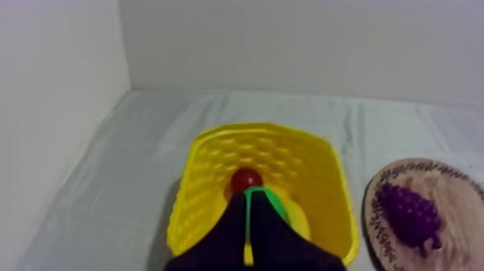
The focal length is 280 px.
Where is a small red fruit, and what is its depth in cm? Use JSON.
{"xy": [245, 177], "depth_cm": 41.1}
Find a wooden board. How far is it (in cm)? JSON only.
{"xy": [464, 223], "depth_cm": 36.3}
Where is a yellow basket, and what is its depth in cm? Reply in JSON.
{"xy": [204, 166], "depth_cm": 39.3}
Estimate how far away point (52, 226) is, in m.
0.38
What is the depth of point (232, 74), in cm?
72.3
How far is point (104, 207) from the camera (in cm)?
42.1
